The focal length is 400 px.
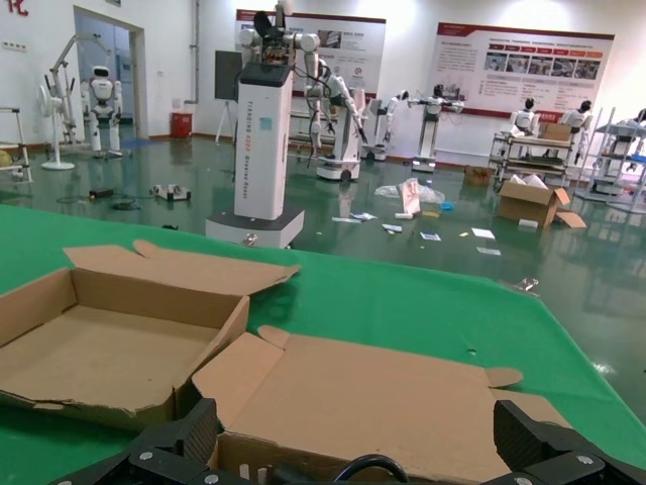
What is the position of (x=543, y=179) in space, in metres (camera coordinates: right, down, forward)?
(3.222, -0.965, 5.795)

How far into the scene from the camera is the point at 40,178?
424.4cm

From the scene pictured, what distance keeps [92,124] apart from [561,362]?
627.2 centimetres

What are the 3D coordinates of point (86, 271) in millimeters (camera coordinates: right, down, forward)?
(-311, 34, 511)

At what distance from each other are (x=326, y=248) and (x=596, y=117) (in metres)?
5.67

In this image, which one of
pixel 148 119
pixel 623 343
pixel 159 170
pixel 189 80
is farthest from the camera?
pixel 189 80

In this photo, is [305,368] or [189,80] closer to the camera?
[305,368]

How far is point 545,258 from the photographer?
341.8cm

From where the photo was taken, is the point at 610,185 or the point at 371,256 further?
the point at 610,185

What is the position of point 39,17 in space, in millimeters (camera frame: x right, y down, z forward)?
(-3420, -2721, 4692)

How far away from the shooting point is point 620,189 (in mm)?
5767

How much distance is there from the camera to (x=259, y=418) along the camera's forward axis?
0.31m

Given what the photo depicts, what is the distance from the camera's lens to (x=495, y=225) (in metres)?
4.25

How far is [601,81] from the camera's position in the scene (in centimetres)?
605.0

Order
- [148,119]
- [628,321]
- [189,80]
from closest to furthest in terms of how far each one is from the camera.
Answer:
[628,321]
[148,119]
[189,80]

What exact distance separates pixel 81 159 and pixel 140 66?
1.87m

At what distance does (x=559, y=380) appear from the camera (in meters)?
0.48

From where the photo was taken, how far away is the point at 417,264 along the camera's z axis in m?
2.97

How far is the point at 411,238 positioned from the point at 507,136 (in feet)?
11.35

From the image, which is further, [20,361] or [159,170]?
[159,170]

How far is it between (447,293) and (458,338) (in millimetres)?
148

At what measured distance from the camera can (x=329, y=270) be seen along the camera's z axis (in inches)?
28.52

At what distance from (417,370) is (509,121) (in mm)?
7067
